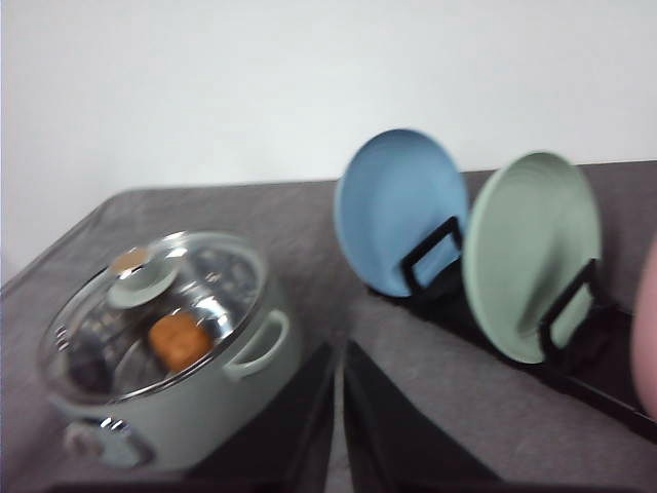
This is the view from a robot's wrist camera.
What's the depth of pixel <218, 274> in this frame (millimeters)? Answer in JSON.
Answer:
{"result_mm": 556}
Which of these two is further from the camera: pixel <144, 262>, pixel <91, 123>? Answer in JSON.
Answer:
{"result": "pixel <91, 123>"}
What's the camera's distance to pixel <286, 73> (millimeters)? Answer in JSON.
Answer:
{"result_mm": 788}
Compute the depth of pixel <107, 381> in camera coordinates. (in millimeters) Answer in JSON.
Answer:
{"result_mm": 490}
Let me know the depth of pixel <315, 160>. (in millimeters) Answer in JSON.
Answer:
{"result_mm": 881}
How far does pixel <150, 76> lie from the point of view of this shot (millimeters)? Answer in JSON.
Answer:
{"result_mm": 882}
